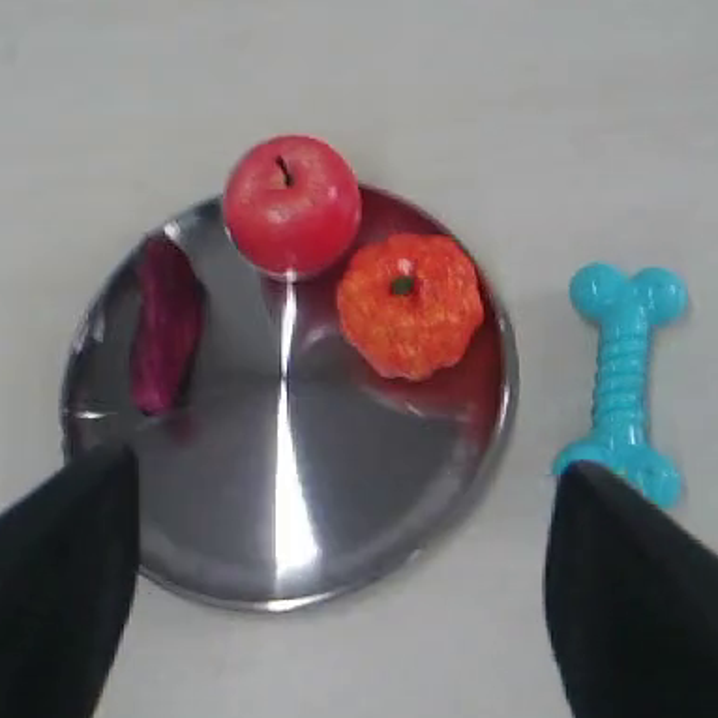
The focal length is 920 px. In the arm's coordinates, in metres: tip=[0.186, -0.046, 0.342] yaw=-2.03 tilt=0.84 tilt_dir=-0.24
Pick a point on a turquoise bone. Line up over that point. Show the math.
Turquoise bone: pixel (623, 381)
Spot straight below the gripper: (488, 697)
Error right in the picture ≈ 0.079 m
Error up in the picture ≈ 0.149 m
Picture right, in the arm's axes = (cos(yaw), sin(yaw)) = (cos(-2.03), sin(-2.03)) = (-0.443, -0.896)
Picture up, in the arm's axes = (-sin(yaw), cos(yaw)) = (0.896, -0.443)
Move = error right × picture right + error up × picture up = 0.079 × (-0.443, -0.896) + 0.149 × (0.896, -0.443) = (0.099, -0.137) m
Goal = tip + move = (0.186, -0.046) + (0.099, -0.137) = (0.285, -0.183) m
Distance to move = √(0.099² + (-0.137)²) = 0.169 m
Lined up to begin with (within 0.02 m)? 0.169 ≥ 0.02, so no
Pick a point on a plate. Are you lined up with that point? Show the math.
Plate: pixel (293, 512)
Spot straight below the gripper: (488, 697)
Error right in the picture ≈ -0.098 m
Error up in the picture ≈ 0.089 m
Picture right, in the arm's axes = (cos(yaw), sin(yaw)) = (cos(-2.03), sin(-2.03)) = (-0.443, -0.896)
Picture up, in the arm's axes = (-sin(yaw), cos(yaw)) = (0.896, -0.443)
Move = error right × picture right + error up × picture up = -0.098 × (-0.443, -0.896) + 0.089 × (0.896, -0.443) = (0.123, 0.048) m
Goal = tip + move = (0.186, -0.046) + (0.123, 0.048) = (0.309, 0.002) m
Distance to move = √(0.123² + 0.048²) = 0.132 m
Lined up (within 0.02 m)? 0.132 ≥ 0.02, so no
